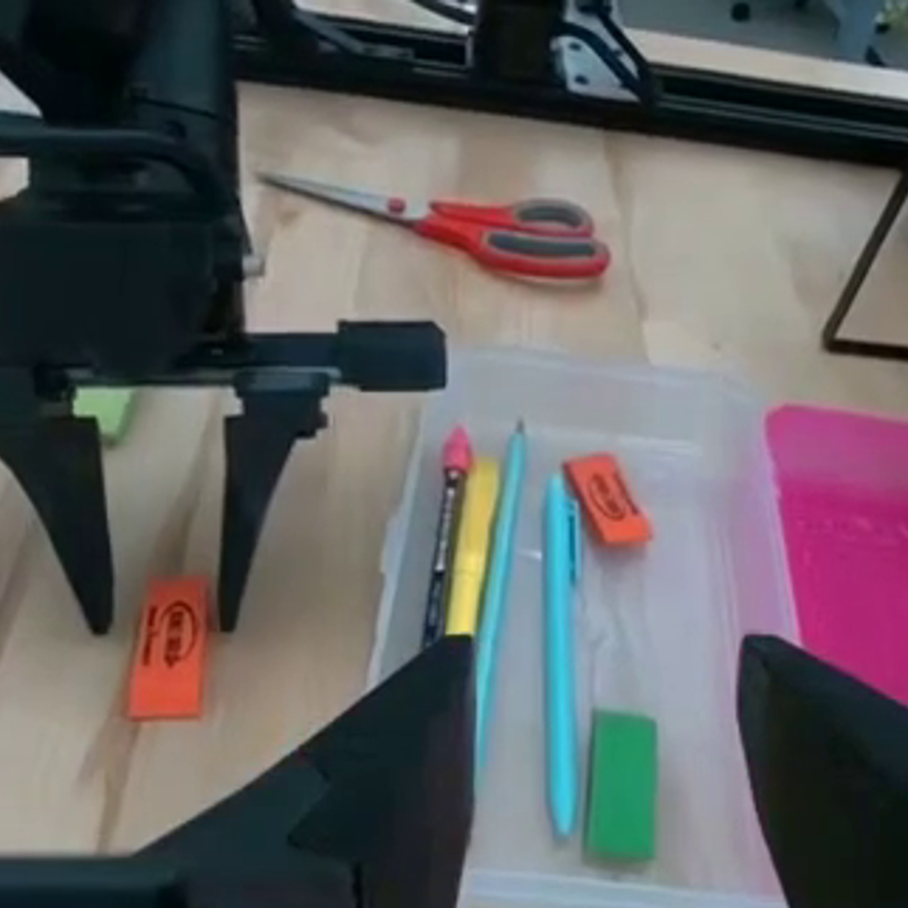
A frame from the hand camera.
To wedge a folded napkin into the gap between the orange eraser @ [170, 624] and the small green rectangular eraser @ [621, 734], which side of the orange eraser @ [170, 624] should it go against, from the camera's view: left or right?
right

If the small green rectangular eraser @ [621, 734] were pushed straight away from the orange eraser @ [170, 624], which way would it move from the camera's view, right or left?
right

